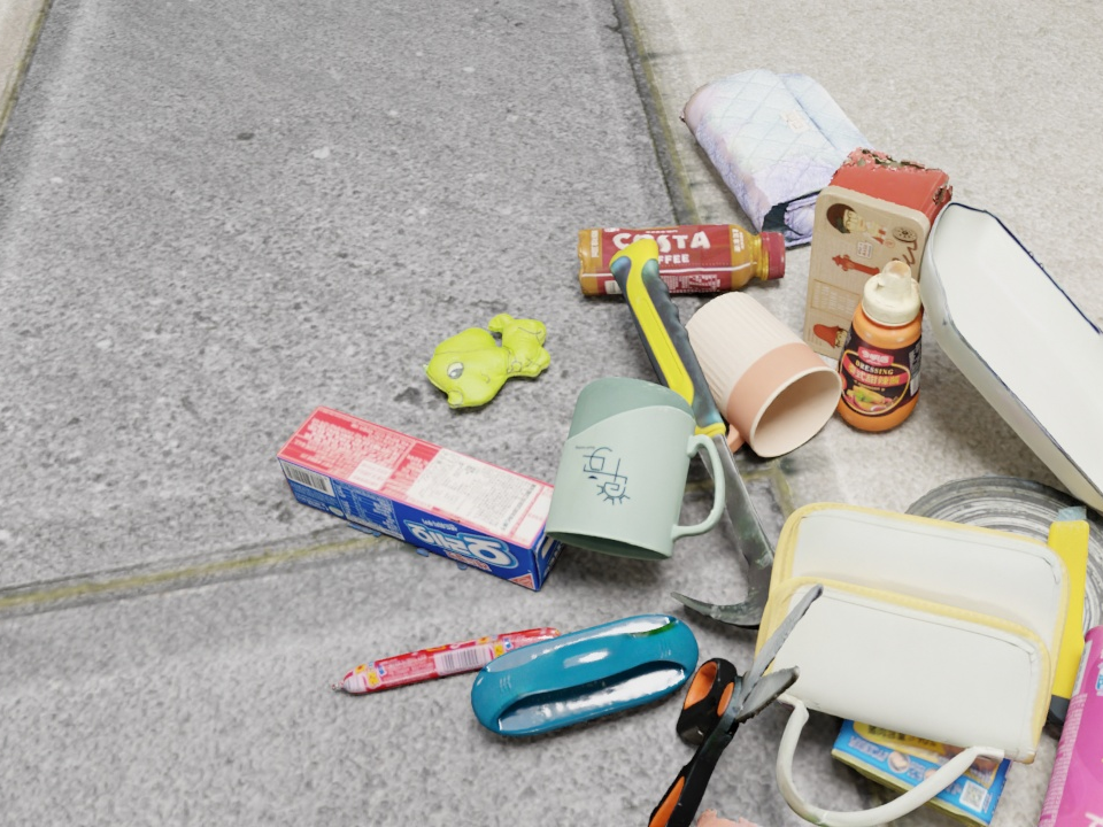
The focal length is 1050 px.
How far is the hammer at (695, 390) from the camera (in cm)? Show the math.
Edge pixels: (653, 239), (727, 624)
Physical span across the line of sight ≈ 27.8 cm
Span in the image = √((727 - 653)² + (624 - 239)²) = 392 px
Distance from the camera = focal length · physical span / span in the image = 1050 · 27.8 / 392 = 74.5 cm
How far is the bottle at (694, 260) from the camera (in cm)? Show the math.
Edge pixels: (579, 262), (785, 256)
Physical span across the line of sight ≈ 17.7 cm
Span in the image = √((785 - 579)² + (262 - 256)²) = 206 px
Distance from the camera = focal length · physical span / span in the image = 1050 · 17.7 / 206 = 90.2 cm
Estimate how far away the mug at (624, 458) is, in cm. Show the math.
Edge pixels: (635, 378), (635, 557)
Physical span across the line of sight ≈ 11.7 cm
Span in the image = 557 - 378 = 179 px
Distance from the camera = focal length · physical span / span in the image = 1050 · 11.7 / 179 = 68.6 cm
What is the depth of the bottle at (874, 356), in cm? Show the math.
Edge pixels: (889, 261), (879, 432)
Physical span across the line of sight ≈ 12.6 cm
Span in the image = √((889 - 879)² + (432 - 261)²) = 171 px
Distance from the camera = focal length · physical span / span in the image = 1050 · 12.6 / 171 = 77.4 cm
